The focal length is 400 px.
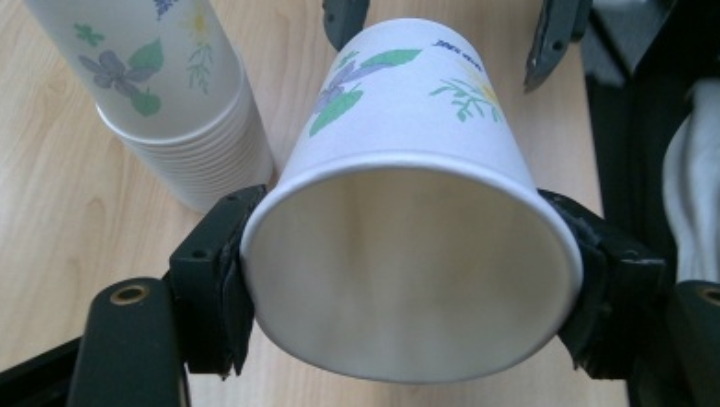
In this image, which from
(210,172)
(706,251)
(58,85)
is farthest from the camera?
(58,85)

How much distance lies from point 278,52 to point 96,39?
201 millimetres

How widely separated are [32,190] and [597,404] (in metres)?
0.388

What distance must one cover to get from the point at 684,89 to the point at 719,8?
11.0cm

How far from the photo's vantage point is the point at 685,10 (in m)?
0.392

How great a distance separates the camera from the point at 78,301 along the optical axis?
9.57 inches

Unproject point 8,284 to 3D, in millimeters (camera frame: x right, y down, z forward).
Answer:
(-222, 51, 245)

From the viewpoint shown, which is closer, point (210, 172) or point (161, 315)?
point (161, 315)

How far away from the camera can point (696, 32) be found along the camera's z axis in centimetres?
40.8

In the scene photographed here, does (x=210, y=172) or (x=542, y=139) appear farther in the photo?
(x=542, y=139)

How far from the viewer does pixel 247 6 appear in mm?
338

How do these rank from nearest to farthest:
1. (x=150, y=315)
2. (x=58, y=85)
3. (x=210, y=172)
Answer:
(x=150, y=315) < (x=210, y=172) < (x=58, y=85)

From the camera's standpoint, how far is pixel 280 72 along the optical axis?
1.028ft

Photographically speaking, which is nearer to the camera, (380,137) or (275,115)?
(380,137)

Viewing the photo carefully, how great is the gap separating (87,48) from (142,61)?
0.67 inches

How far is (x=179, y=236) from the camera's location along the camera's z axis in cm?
26.1

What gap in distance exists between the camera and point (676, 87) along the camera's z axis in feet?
1.138

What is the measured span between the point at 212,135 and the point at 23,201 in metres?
0.179

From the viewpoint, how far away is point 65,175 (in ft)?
0.897

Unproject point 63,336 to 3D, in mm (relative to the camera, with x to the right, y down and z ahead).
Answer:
(-179, 80, 235)

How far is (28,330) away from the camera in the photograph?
23.5 cm

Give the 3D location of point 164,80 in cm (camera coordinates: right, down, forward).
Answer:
(-7.6, -4.8, 15.4)

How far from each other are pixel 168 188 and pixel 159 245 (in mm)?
40
